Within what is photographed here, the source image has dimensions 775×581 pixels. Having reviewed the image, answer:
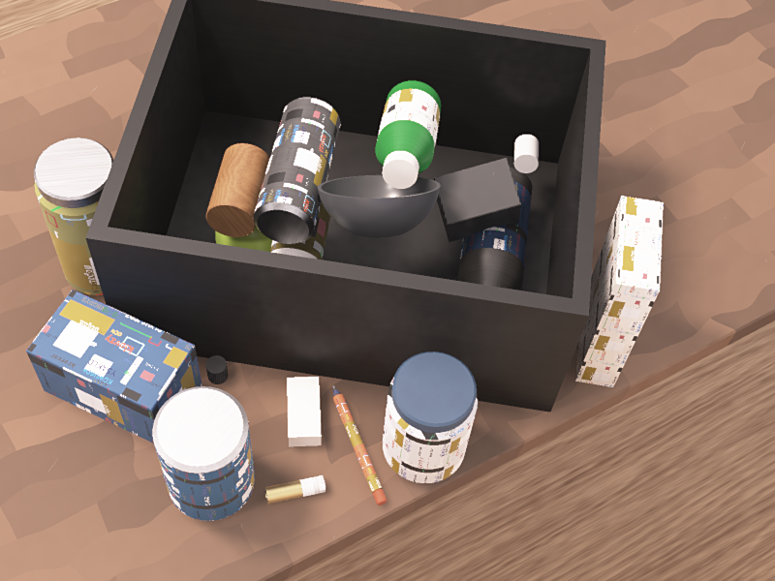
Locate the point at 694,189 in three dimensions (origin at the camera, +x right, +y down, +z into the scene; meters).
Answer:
(0.317, -0.105, 1.166)

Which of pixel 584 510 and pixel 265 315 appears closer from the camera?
pixel 265 315

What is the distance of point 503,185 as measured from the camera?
1007 mm

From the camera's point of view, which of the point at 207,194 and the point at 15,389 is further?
the point at 207,194

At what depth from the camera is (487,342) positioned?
933 mm

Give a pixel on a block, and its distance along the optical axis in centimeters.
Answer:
(303, 412), 98.5 centimeters

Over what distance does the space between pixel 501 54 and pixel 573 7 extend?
290 mm

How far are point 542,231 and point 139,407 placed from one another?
0.437 metres

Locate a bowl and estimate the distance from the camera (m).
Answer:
[378,210], 0.914 m

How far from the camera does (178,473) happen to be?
2.847 ft

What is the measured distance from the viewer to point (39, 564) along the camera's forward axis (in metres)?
0.922

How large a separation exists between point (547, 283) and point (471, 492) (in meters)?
0.917

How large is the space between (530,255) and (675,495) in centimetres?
99.5

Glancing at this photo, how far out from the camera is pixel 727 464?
78.19 inches

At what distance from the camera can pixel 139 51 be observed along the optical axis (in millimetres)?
1228

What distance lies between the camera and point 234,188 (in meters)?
0.990

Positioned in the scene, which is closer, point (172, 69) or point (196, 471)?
point (196, 471)

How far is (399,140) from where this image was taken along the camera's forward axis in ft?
3.160

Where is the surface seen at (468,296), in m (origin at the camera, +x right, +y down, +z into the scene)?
(0.063, 0.005, 0.880)
